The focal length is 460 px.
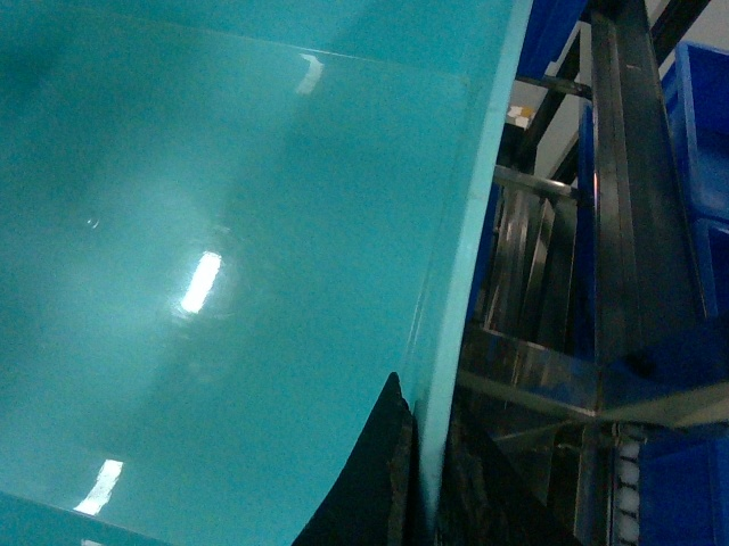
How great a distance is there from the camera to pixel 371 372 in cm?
17.2

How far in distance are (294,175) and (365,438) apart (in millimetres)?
146

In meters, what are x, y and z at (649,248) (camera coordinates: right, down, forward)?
(0.244, -0.030, 0.402)

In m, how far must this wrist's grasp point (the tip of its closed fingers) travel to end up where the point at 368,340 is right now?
0.075

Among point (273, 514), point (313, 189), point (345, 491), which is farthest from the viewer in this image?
point (313, 189)

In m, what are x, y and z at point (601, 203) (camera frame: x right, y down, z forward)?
(0.233, -0.081, 0.463)

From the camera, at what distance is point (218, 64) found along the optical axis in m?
0.217

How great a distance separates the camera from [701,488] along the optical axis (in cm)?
48.2

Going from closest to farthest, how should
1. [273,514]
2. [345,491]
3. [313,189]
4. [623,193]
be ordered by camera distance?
1. [345,491]
2. [273,514]
3. [313,189]
4. [623,193]

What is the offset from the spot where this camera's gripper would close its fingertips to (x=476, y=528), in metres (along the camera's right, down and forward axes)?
(0.005, 0.011, -0.038)

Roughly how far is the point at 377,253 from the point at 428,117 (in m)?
0.068

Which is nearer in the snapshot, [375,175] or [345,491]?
[345,491]

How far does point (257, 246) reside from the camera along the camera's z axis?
19.1 cm

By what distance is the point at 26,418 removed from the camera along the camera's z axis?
172mm

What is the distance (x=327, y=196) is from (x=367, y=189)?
0.017 metres

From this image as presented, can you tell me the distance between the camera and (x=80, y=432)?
170 mm

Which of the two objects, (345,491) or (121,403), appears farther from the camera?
(121,403)

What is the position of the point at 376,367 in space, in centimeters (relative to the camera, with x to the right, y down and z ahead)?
(0.1, 3.2, 17.2)

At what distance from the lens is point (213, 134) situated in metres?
0.208

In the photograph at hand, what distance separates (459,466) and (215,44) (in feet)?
0.742

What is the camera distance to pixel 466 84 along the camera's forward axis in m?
0.208

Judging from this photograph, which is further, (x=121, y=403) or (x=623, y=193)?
(x=623, y=193)

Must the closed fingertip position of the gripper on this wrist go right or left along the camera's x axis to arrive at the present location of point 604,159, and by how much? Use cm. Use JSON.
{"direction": "right", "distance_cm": 24.8}

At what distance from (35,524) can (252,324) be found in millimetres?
97

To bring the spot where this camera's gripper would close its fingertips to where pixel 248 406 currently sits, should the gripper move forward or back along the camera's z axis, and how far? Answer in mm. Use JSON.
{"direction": "forward", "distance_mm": 69}

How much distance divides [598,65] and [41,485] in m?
0.744

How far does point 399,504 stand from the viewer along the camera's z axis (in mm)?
65
